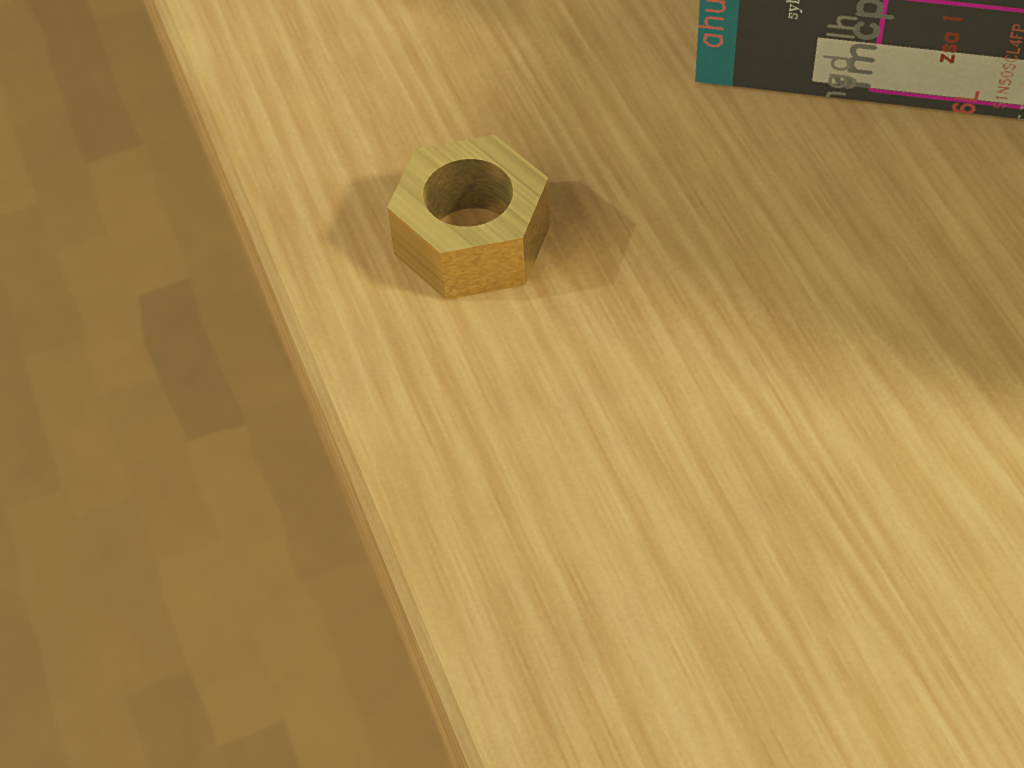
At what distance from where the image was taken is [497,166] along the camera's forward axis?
32.7 cm

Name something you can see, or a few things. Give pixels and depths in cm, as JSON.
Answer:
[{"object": "nut", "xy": [468, 187], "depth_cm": 33.5}]

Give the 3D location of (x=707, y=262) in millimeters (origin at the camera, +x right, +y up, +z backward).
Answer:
(36, 22, -330)

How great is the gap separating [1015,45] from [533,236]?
9.6 centimetres

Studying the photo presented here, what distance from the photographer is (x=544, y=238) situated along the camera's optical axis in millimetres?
334

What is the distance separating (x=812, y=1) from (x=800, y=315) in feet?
0.196

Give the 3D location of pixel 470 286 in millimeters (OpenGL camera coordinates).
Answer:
(-8, 18, -325)

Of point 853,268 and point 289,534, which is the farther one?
point 289,534

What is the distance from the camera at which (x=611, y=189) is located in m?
0.341

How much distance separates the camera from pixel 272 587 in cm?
111.5

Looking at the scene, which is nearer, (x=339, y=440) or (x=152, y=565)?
(x=339, y=440)

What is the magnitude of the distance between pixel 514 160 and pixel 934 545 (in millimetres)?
102

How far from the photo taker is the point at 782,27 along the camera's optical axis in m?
0.340

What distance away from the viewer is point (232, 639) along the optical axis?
1.095m

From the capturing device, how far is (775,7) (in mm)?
336

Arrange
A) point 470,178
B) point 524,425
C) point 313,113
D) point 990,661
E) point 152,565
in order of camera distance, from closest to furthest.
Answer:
point 990,661, point 524,425, point 470,178, point 313,113, point 152,565

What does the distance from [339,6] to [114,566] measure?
2.649ft

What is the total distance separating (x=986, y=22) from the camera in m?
0.329
